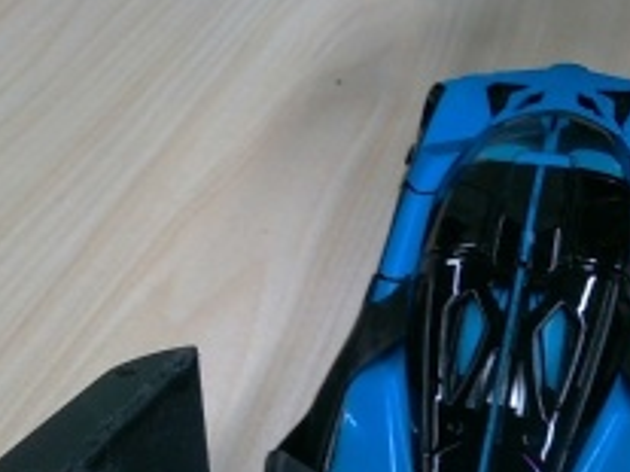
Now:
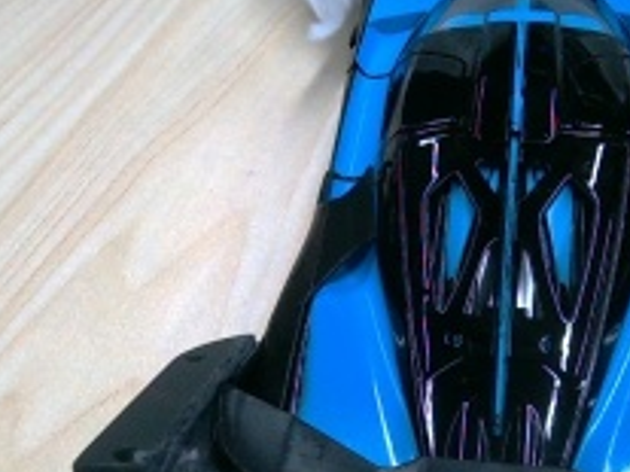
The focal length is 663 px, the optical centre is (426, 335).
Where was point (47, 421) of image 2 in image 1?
hidden
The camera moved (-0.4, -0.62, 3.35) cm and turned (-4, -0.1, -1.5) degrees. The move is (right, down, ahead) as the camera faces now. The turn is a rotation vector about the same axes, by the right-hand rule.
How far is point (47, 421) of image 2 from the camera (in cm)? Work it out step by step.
Match in image 1: hidden, so can't triangulate
Depth: about 12.0 cm
